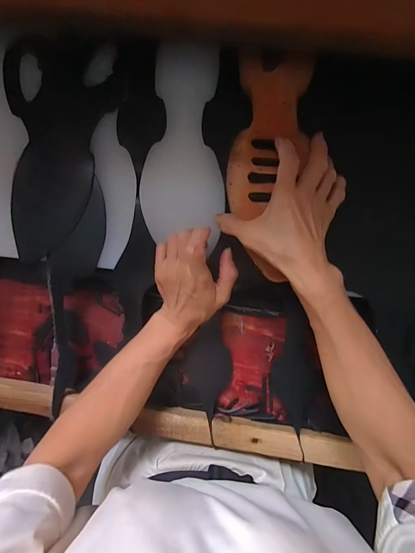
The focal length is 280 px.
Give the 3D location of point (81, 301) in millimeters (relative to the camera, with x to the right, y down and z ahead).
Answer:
(-171, 34, 384)

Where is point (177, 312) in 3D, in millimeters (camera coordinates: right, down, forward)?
(-35, 42, 334)

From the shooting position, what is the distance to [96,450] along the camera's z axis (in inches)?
11.50

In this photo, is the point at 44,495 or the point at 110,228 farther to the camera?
the point at 110,228

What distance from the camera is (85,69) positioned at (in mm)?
354

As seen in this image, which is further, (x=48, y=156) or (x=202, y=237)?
(x=48, y=156)

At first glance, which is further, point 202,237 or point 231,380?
point 231,380

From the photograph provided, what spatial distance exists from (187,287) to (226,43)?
11.46 inches

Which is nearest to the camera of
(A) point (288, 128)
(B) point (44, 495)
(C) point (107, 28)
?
(B) point (44, 495)

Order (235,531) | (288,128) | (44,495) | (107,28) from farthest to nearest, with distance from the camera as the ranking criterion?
(107,28) → (288,128) → (44,495) → (235,531)

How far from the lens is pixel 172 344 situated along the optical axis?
0.330 m

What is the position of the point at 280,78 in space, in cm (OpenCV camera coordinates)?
(8.0, -21.8, 31.3)

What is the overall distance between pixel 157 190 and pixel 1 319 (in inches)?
11.77

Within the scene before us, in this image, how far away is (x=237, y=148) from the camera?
0.317 m

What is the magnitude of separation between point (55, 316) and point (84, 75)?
0.308 metres

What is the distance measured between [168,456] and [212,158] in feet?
1.241

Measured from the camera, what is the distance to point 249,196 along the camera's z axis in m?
0.315

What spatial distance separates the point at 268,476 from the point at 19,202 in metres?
0.466

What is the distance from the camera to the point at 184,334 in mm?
341

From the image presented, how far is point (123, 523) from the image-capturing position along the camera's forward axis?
0.674 ft

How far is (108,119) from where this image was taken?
0.351 metres

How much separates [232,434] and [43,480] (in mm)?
211

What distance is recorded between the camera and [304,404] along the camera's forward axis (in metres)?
0.365
